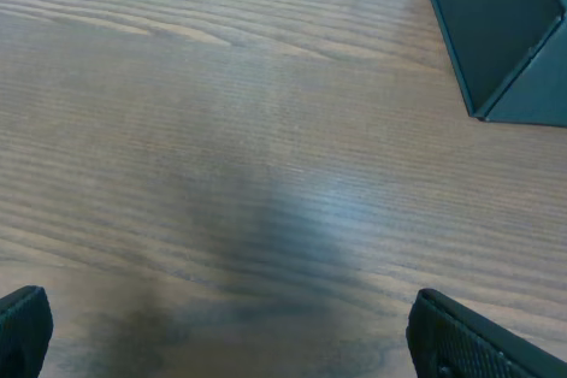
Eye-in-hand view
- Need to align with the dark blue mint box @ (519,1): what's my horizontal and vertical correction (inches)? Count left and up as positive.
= (-7, 2)
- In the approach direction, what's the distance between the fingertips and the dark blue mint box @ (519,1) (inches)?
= 7
